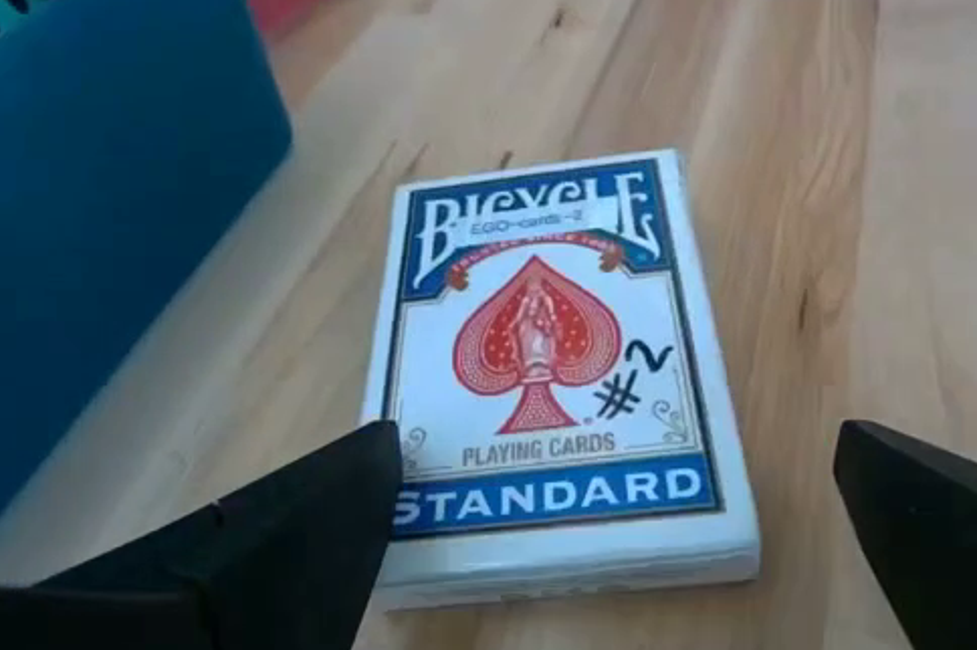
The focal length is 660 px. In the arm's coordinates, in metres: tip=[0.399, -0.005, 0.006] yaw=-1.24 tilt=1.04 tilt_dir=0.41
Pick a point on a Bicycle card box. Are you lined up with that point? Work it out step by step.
Bicycle card box: at (550, 370)
Going straight down, the gripper lands at: (630, 449)
Error right in the image ≈ -0.013 m
Error up in the image ≈ 0.014 m
Image right, in the arm's axes = (cos(yaw), sin(yaw)) = (cos(-1.24), sin(-1.24)) = (0.325, -0.946)
Image up, in the arm's axes = (-sin(yaw), cos(yaw)) = (0.946, 0.325)
Move = error right · image right + error up · image up = -0.013 · (0.325, -0.946) + 0.014 · (0.946, 0.325) = (0.009, 0.017) m
New position = tip + move = (0.399, -0.005) + (0.009, 0.017) = (0.408, 0.012) m
Distance to move = √(0.009² + 0.017²) = 0.019 m
Lined up (within 0.02 m)? 0.019 < 0.02, so yes
